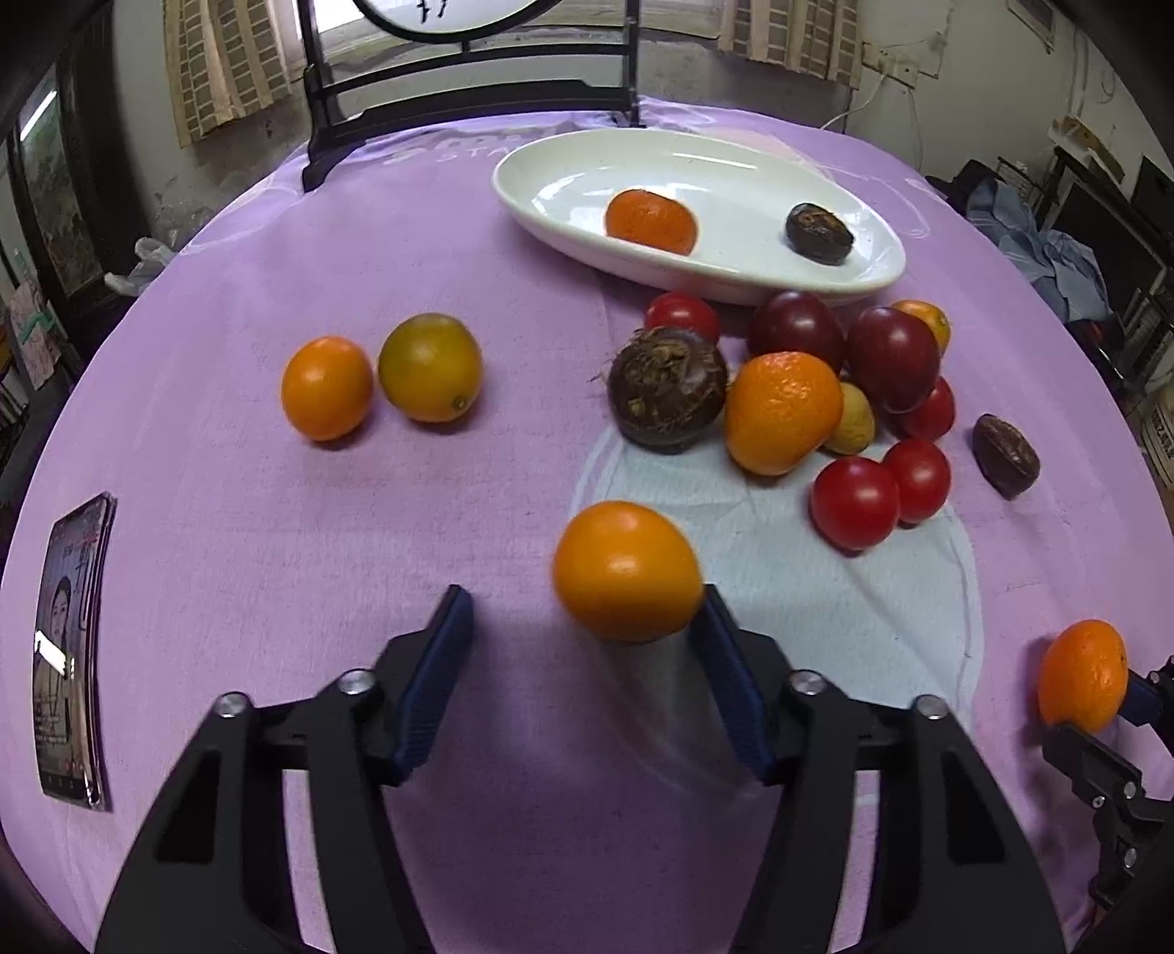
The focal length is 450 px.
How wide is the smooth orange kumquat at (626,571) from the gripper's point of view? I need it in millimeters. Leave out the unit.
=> 38
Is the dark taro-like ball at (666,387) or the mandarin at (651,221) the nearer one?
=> dark taro-like ball
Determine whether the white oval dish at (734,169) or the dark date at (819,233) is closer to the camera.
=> dark date
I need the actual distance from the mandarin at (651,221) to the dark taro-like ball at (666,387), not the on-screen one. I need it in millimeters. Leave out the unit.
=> 95
